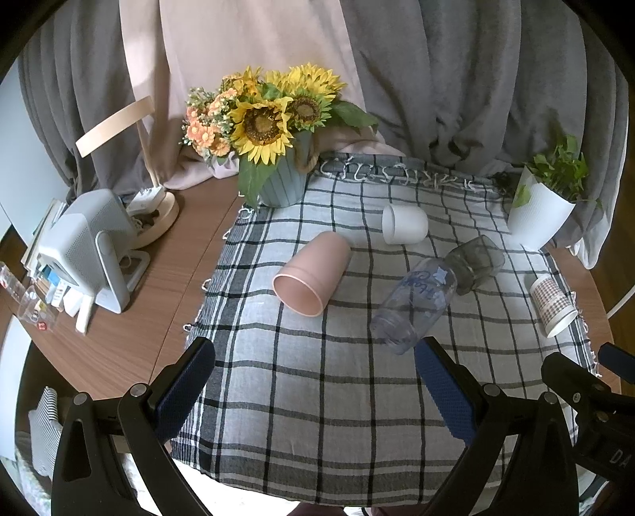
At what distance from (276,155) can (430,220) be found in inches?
12.23

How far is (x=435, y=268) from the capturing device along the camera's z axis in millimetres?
278

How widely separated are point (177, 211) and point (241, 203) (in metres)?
0.159

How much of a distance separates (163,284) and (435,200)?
57.3 cm

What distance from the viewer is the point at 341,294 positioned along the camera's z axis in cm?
34.4

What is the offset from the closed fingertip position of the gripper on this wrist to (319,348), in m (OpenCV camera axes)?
(0.006, 0.065, 0.166)

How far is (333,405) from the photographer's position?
0.820ft

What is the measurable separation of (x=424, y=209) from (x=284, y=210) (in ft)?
0.933

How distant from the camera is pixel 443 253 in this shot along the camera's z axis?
1.253 feet

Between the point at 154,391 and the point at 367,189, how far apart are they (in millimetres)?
516

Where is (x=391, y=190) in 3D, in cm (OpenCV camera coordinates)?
(16.7, -17.3, 49.5)

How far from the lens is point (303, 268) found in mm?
288

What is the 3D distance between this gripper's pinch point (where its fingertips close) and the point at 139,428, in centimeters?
10.0

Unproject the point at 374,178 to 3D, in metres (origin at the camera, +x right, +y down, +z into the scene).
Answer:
(0.137, -0.208, 0.522)

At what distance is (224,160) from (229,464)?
0.402 meters

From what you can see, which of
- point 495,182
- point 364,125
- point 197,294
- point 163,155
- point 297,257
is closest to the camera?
point 297,257

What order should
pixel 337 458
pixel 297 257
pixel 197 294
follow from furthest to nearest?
pixel 197 294 > pixel 297 257 > pixel 337 458

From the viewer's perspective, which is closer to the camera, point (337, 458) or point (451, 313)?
point (337, 458)

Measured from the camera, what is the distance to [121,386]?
0.843 ft

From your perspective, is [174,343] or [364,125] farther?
[364,125]

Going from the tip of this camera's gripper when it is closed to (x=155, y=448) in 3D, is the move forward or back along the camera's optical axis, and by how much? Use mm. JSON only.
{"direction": "back", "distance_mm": 90}

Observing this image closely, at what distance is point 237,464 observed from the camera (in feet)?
0.670

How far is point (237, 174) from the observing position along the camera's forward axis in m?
0.590

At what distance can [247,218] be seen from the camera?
0.462m

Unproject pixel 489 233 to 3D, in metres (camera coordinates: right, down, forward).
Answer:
(0.364, -0.075, 0.409)

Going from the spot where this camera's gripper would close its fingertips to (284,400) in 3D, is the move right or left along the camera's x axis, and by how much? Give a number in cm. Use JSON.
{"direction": "left", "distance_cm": 3.5}

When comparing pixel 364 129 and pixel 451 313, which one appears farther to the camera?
pixel 364 129
